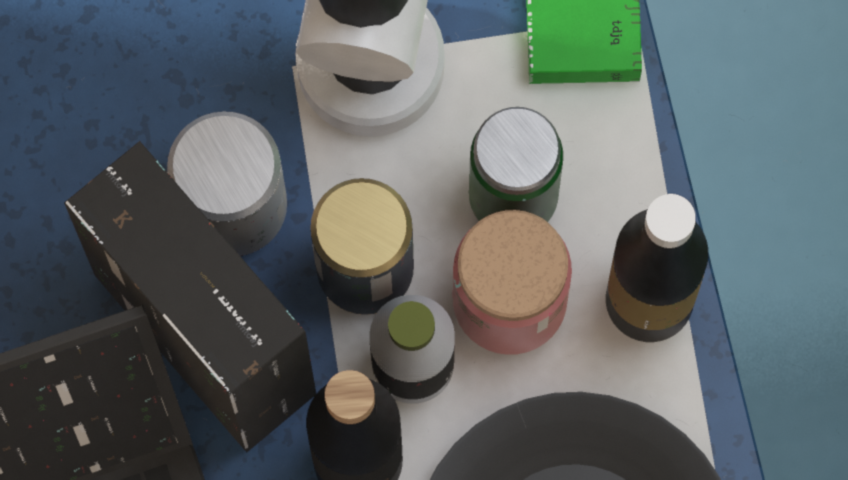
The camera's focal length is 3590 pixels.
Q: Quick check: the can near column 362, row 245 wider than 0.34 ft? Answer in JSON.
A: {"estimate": false}
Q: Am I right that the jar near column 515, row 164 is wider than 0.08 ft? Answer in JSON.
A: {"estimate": true}
